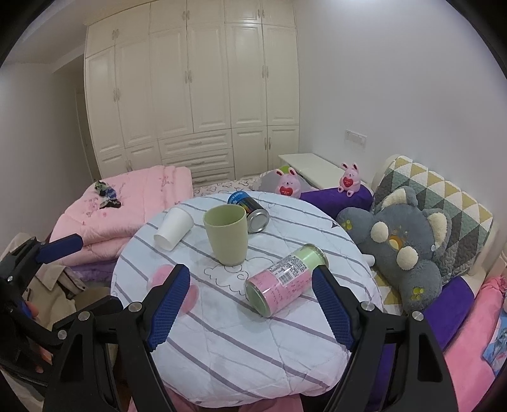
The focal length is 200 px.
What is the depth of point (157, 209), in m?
0.95
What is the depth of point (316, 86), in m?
1.51
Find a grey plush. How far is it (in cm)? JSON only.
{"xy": [409, 225], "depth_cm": 58.9}
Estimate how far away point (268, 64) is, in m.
1.60
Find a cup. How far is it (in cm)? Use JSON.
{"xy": [227, 248], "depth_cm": 34.8}
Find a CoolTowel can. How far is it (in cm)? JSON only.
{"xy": [279, 285], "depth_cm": 26.2}
